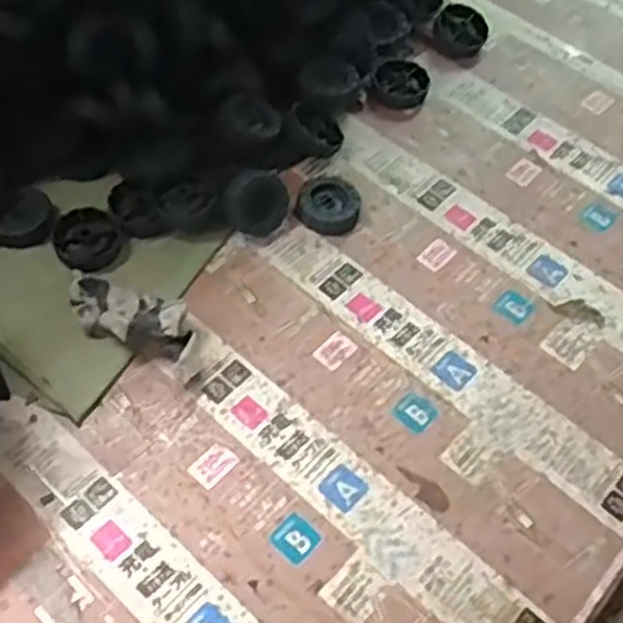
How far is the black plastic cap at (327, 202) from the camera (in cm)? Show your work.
Edges: (294, 205), (361, 205)
Real span ~ 4.2 cm
Apparent span = 361 - 294 = 67 px
Focal length ~ 820 px
Depth = focal length * real span / apparent span = 820 * 4.2 / 67 = 51.4 cm
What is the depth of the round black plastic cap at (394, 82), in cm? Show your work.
Edges: (368, 85), (430, 84)
Real span ~ 4.3 cm
Apparent span = sqrt((430 - 368)**2 + (85 - 84)**2) = 62 px
Depth = focal length * real span / apparent span = 820 * 4.3 / 62 = 56.9 cm
